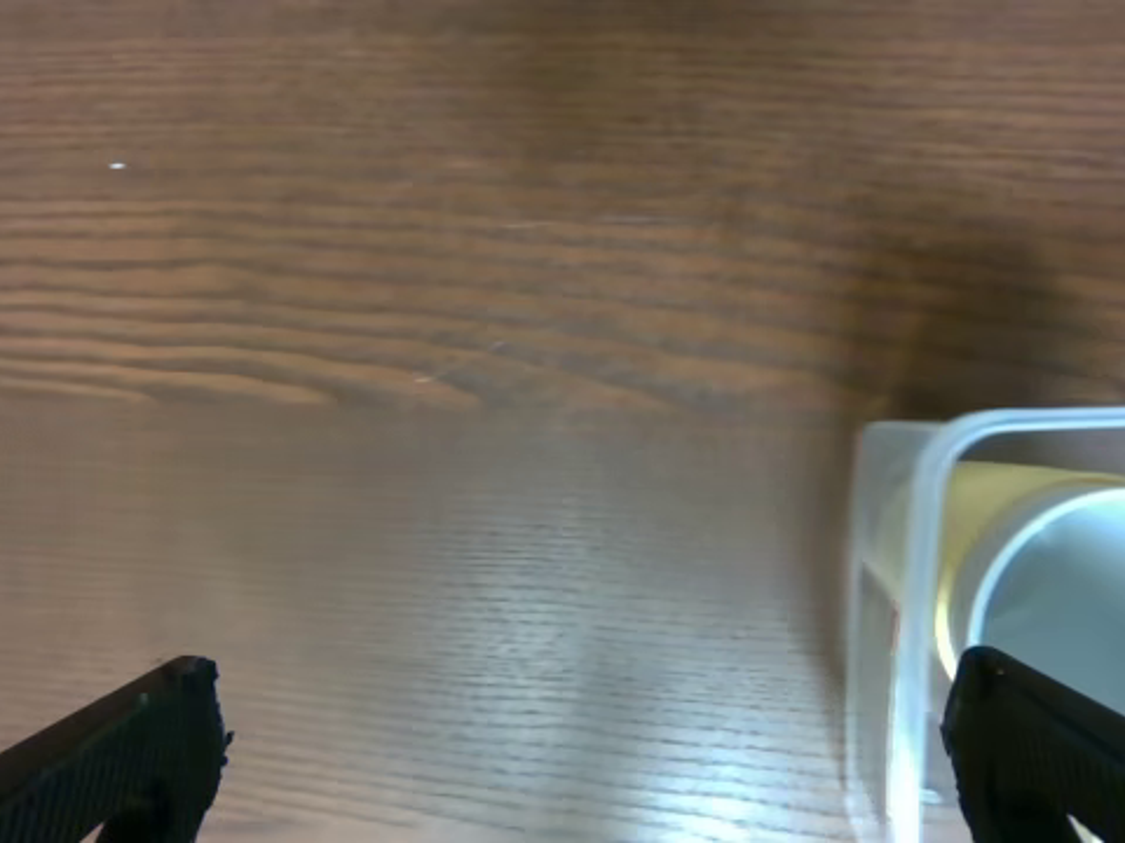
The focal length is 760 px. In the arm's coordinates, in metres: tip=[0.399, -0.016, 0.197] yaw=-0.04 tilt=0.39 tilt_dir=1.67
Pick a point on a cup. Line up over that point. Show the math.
Cup: pixel (1121, 588)
Where the gripper would land: (595, 474)
Gap right in the picture ≈ 0.153 m
Gap up in the picture ≈ -0.021 m
Picture right, in the arm's axes = (cos(yaw), sin(yaw)) = (cos(-0.04), sin(-0.04)) = (0.999, -0.040)
Picture up, in the arm's axes = (-sin(yaw), cos(yaw)) = (0.040, 0.999)
Move = gap right × picture right + gap up × picture up = 0.153 × (0.999, -0.040) + (-0.021) × (0.040, 0.999) = (0.152, -0.027) m
New position = tip + move = (0.399, -0.016) + (0.152, -0.027) = (0.551, -0.043) m
Distance to move = √(0.152² + (-0.027)²) = 0.154 m
Lined up before the move (within 0.02 m)? 0.154 ≥ 0.02, so no
